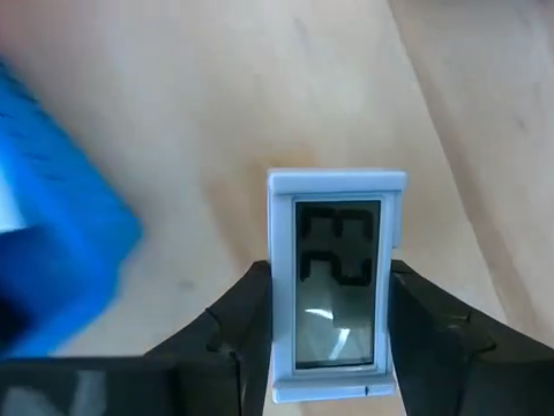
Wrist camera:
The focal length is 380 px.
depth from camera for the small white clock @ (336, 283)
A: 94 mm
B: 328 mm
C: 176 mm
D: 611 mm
A: 94 mm

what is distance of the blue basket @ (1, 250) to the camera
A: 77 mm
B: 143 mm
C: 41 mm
B: 143 mm

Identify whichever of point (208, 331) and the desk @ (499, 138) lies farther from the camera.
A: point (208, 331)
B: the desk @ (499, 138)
B: the desk @ (499, 138)

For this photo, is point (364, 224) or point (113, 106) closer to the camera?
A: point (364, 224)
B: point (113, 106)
A: point (364, 224)

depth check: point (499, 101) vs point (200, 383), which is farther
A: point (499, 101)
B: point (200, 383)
A: point (499, 101)

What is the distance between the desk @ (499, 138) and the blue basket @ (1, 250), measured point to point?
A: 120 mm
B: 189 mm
B: 189 mm

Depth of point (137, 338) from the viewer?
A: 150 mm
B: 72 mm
A: 150 mm

